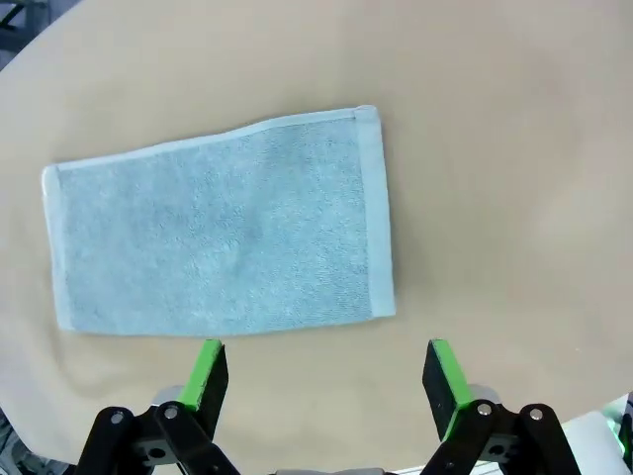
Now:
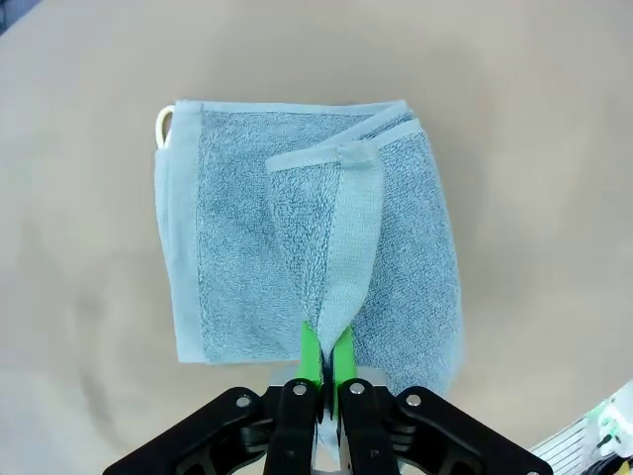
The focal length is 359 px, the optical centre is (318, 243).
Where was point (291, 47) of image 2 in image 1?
[162, 105]
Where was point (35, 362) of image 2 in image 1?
[20, 308]
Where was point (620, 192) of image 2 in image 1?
[497, 243]
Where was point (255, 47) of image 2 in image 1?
[141, 105]
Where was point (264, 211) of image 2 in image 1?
[139, 228]
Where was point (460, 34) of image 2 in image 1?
[301, 82]
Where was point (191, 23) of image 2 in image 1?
[105, 83]
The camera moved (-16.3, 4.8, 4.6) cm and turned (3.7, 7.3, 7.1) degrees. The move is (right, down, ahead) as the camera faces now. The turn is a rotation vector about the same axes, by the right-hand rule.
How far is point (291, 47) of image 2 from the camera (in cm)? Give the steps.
Same point in image 1: (162, 105)
Lens distortion: too large to triangulate
Depth by eye ~ 21.5 cm
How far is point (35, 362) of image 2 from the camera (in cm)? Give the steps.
Same point in image 1: (20, 308)
Lens distortion: too large to triangulate
Depth by eye ~ 26.0 cm
